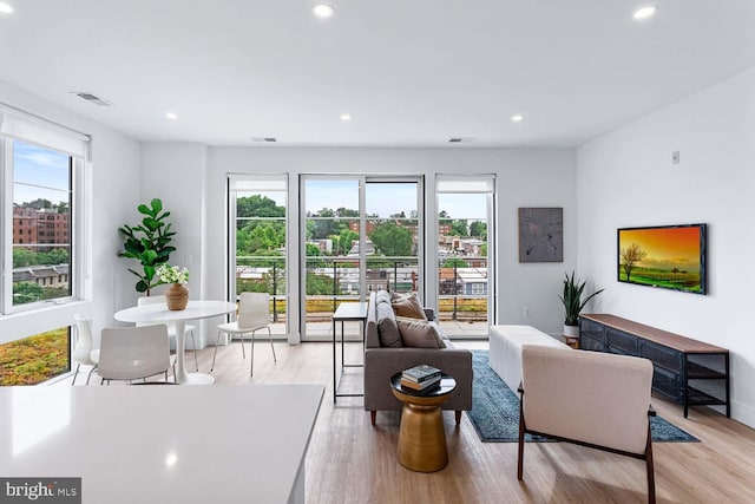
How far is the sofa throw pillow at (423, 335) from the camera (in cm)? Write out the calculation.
Edge pixels: (396, 318), (445, 347)
Actual size ~ 42.6 cm
Apparent size = sqrt((445 - 396)**2 + (347 - 318)**2) = 57 px
Focal length ~ 390 px
Distance from the camera = focal length * actual size / apparent size = 390 * 42.6 / 57 = 291.5 cm
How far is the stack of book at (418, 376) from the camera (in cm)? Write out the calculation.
Edge pixels: (400, 378), (441, 378)
Actual size ~ 25.7 cm
Apparent size = 441 - 400 = 41 px
Distance from the camera = focal length * actual size / apparent size = 390 * 25.7 / 41 = 244.5 cm
